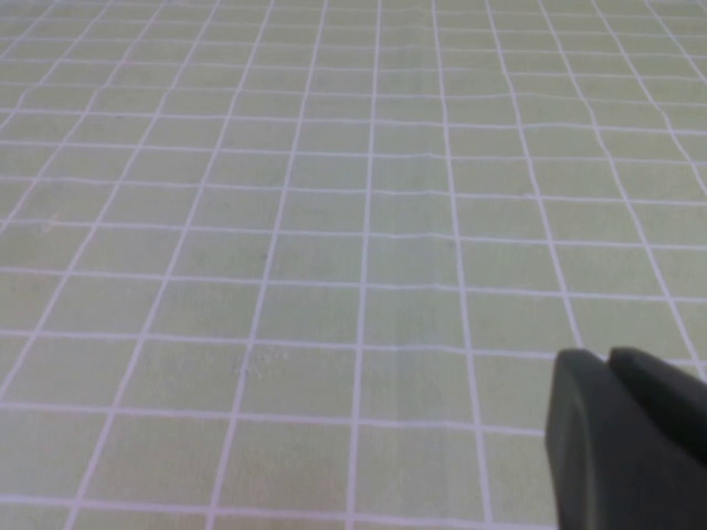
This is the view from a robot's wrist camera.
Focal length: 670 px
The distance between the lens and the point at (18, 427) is 0.268 m.
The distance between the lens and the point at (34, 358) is 0.295 m.
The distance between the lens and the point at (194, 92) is 0.489 m.
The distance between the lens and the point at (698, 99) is 0.483 m.
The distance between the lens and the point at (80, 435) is 0.265 m.
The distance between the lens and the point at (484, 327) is 0.311 m.
